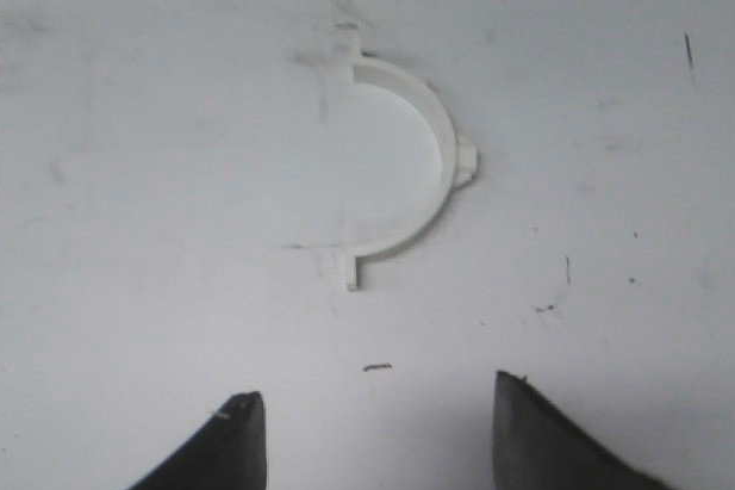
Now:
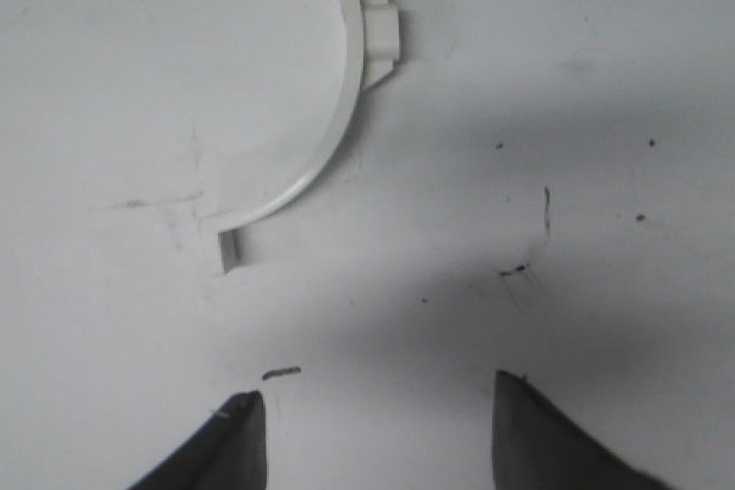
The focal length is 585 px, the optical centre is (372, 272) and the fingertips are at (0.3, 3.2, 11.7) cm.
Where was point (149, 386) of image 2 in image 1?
[283, 369]
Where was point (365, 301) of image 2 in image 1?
[440, 321]
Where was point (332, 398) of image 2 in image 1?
[412, 390]
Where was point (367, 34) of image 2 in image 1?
[458, 157]
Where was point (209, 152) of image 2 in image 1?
[348, 218]
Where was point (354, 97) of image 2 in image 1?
[446, 189]
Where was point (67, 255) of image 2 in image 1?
[244, 275]
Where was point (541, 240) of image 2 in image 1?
[565, 289]
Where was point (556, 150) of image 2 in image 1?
[573, 234]
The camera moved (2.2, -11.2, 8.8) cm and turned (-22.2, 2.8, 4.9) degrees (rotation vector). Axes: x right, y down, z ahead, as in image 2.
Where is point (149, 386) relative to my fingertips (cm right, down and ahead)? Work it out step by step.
In image 1: (283, 369)
Lens distortion: small
Without the rotation = (283, 369) rotated by (22.2, -2.8, -4.9) degrees = (251, 148)
Parallax in y = 148 - 386 = -238 px
Pixels from centre = 148 - 272 = -124 px
Depth = (focal length · move down - pixels from centre · move ahead) / parallax = (585 · (-11.2) - (-124) · 8.8) / (-238) = (-6552 - (-1091.2)) / (-238) = -5460.8 / (-238) = 22.9 cm
Right of the camera = (x - centre x) · depth / focal length = (149 - 372) · 22.9 / 585 = -8.7 cm
Down from the camera = (y - centre y) · depth / focal length = (386 - 272) · 22.9 / 585 = 4.5 cm
From the fingertips = (right, down, depth) - fingertips = (-8.7, 4.5, 22.9) - (0.3, 3.2, 11.7) = (-9.0, 1.3, 11.2) cm
Between the fingers? no
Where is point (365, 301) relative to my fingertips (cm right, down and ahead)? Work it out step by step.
In image 1: (440, 321)
Lens distortion: small
Without the rotation = (440, 321) rotated by (22.2, -2.8, -4.9) degrees = (407, 84)
Parallax in y = 84 - 301 = -217 px
Pixels from centre = 84 - 272 = -188 px
Depth = (focal length · move down - pixels from centre · move ahead) / parallax = (585 · (-11.2) - (-188) · 8.8) / (-217) = (-6552 - (-1654.4)) / (-217) = -4897.6 / (-217) = 22.6 cm
Right of the camera = (x - centre x) · depth / focal length = (365 - 372) · 22.6 / 585 = -0.3 cm
Down from the camera = (y - centre y) · depth / focal length = (301 - 272) · 22.6 / 585 = 1.1 cm
From the fingertips = (right, down, depth) - fingertips = (-0.3, 1.1, 22.6) - (0.3, 3.2, 11.7) = (-0.6, -2.1, 10.9) cm
Between the fingers? no
